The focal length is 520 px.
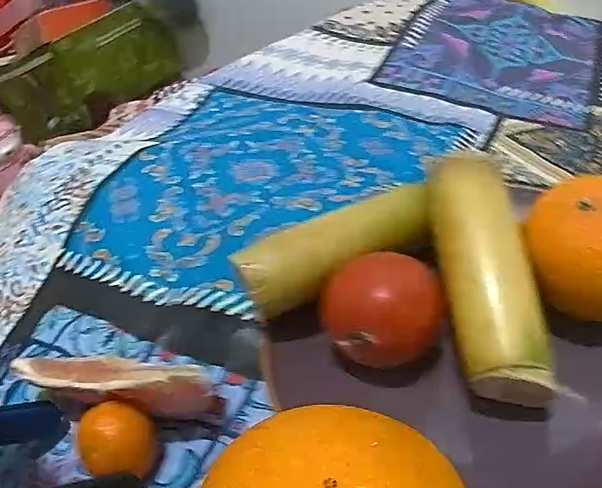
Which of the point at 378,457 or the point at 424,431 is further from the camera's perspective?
the point at 424,431

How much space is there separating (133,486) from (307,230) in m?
0.133

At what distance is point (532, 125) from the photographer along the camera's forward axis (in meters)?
0.415

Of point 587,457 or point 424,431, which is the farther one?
point 424,431

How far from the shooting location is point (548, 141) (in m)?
0.391

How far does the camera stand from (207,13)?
1552mm

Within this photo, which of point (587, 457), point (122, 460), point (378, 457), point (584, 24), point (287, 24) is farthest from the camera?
point (287, 24)

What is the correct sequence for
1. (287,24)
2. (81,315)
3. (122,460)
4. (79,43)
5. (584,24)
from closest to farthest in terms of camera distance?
1. (122,460)
2. (81,315)
3. (584,24)
4. (79,43)
5. (287,24)

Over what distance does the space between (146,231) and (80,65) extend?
48.74 inches

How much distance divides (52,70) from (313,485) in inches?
60.34

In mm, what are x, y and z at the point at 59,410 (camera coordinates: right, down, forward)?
(-118, 74, 224)

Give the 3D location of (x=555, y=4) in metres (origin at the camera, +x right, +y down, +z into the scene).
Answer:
(0.604, -0.641, 1.108)

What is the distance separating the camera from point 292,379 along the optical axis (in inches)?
8.69

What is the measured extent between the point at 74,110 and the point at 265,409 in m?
1.429

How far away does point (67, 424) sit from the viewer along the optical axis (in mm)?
235

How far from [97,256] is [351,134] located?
21.8cm

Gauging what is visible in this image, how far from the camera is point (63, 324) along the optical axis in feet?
0.962

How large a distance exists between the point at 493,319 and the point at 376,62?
379 millimetres

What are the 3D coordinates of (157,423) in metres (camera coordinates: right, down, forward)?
(-0.067, 0.080, 0.226)

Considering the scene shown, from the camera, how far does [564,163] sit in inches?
13.95

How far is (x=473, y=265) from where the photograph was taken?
0.203 m

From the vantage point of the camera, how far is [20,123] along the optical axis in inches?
59.34
